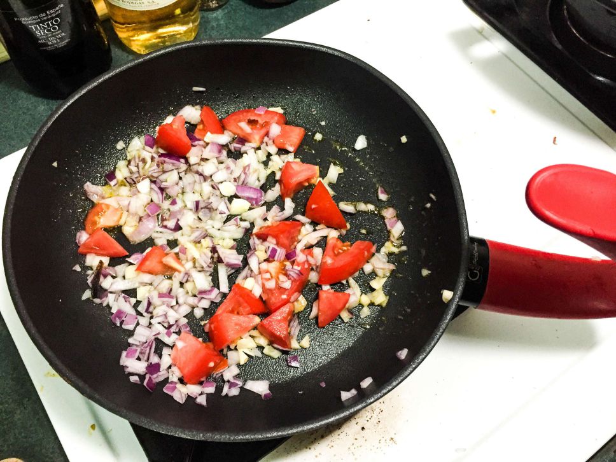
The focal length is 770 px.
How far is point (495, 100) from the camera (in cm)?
51.7
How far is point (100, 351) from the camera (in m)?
0.44
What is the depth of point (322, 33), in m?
0.54
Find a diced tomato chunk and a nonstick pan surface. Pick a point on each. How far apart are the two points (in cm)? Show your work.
Diced tomato chunk: at (252, 123), depth ≈ 49.9 cm
Nonstick pan surface: at (365, 170), depth ≈ 49.2 cm
Gap in the image plane ≈ 7.9 cm
Depth gap = 49.9 - 49.2 = 0.7 cm
Distance = sqrt(gap in the image plane^2 + depth gap^2) = sqrt(7.9^2 + 0.7^2) = 7.9 cm
